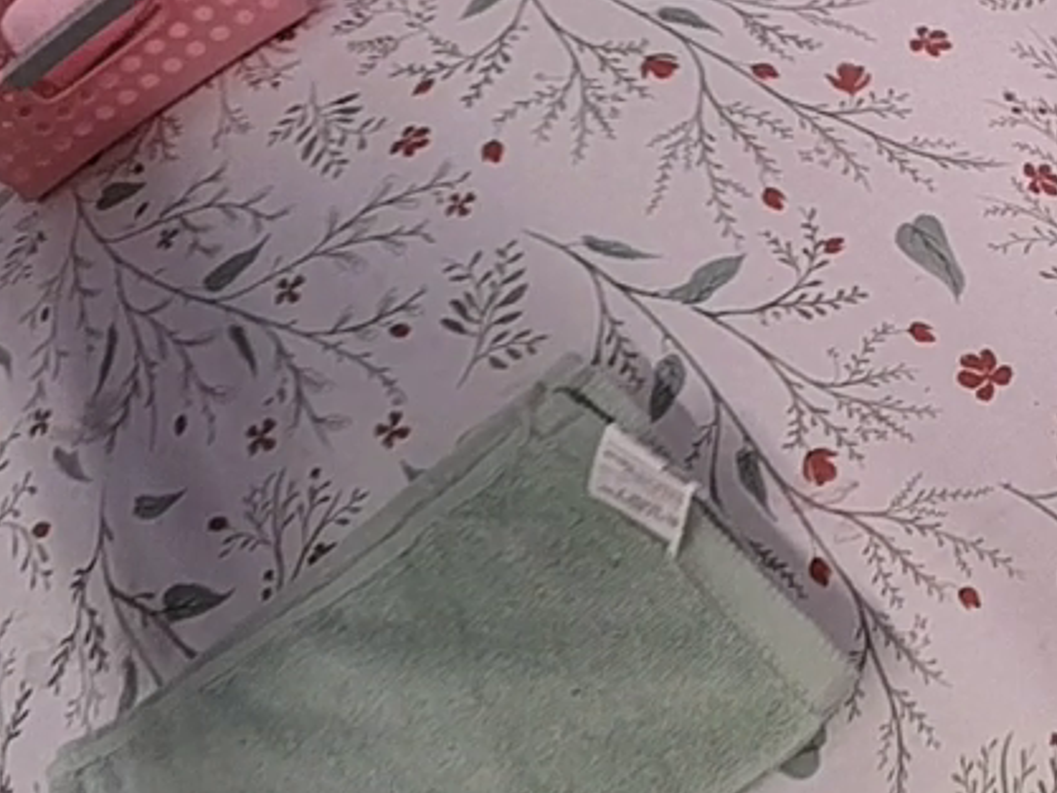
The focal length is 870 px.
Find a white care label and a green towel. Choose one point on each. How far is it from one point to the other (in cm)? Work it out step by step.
White care label: at (632, 480), depth ≈ 22.8 cm
Green towel: at (503, 695), depth ≈ 23.6 cm
Offset in the image plane ≈ 6.9 cm
Depth offset = 23.6 - 22.8 = 0.8 cm
Straight-line distance = sqrt(offset in the image plane^2 + depth offset^2) = sqrt(6.9^2 + 0.8^2) = 6.9 cm
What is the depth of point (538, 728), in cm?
23.0
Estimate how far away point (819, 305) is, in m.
0.256
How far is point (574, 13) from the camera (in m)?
0.331
